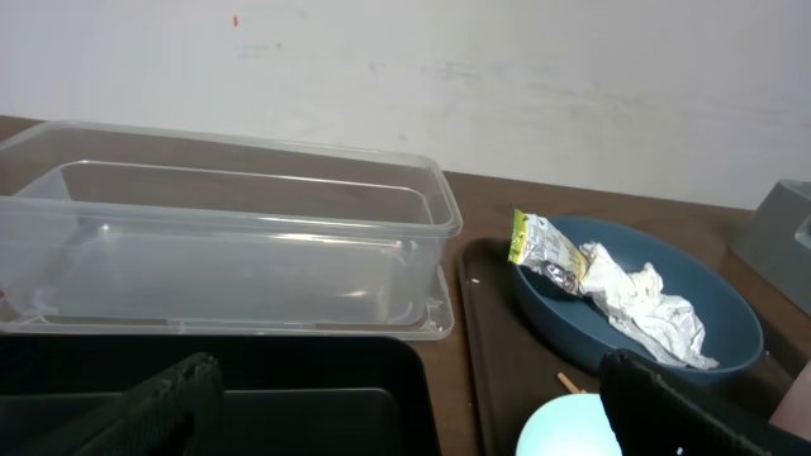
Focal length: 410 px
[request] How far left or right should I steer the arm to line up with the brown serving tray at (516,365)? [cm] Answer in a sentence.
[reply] The lateral shift required before the jaws line up with the brown serving tray at (516,365) is 8.3cm right.
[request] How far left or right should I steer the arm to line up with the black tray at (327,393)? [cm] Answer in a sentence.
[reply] The lateral shift required before the jaws line up with the black tray at (327,393) is 5.3cm left.
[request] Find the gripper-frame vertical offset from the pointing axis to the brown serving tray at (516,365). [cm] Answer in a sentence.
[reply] The gripper's vertical error to the brown serving tray at (516,365), expressed in its own frame, is 16.0cm down.
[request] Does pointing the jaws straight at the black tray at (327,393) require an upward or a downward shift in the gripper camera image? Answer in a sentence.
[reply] To aim directly at the black tray at (327,393), the end effector must shift, in its own camera frame, down.
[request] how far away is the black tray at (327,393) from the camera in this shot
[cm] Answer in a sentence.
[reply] From where the picture was taken, the black tray at (327,393) is about 27.0cm away.
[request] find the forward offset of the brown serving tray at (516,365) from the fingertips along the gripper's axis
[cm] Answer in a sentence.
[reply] Ignoring sideways offset, the brown serving tray at (516,365) is ahead of the fingertips along the tool axis by 16.6cm.
